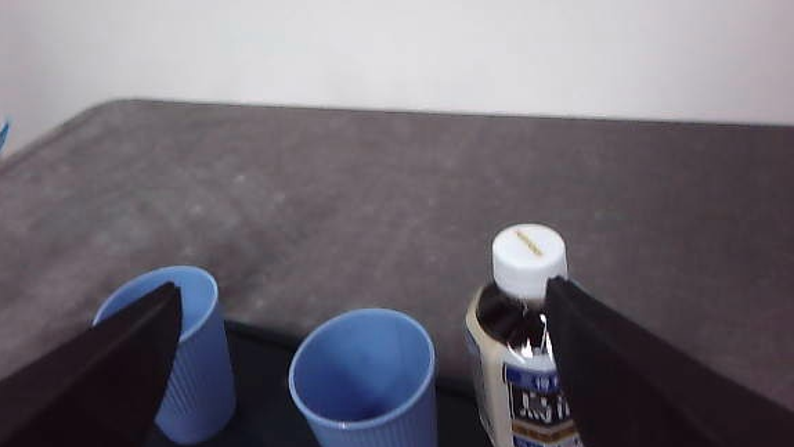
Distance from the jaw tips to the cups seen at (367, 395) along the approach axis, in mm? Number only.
216
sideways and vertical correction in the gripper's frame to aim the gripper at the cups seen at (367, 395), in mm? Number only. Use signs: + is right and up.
(3, -221)
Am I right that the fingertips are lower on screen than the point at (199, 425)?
no
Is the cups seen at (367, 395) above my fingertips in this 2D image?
no
